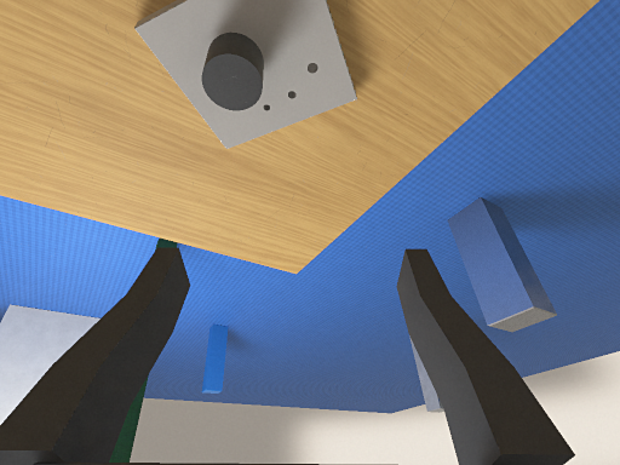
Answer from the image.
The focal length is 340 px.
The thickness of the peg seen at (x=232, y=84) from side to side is 3.9 cm.
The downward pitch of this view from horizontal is 37°.
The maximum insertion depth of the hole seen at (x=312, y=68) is 0.4 cm.
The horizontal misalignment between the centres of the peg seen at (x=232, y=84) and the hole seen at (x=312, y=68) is 5.4 cm.
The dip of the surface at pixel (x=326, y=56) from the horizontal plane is 0°.
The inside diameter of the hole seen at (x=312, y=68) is 0.8 cm.
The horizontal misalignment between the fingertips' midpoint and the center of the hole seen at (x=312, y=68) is 1.8 cm.
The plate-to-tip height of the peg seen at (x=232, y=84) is 3.0 cm.
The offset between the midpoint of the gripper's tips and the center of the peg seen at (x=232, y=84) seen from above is 3.6 cm.
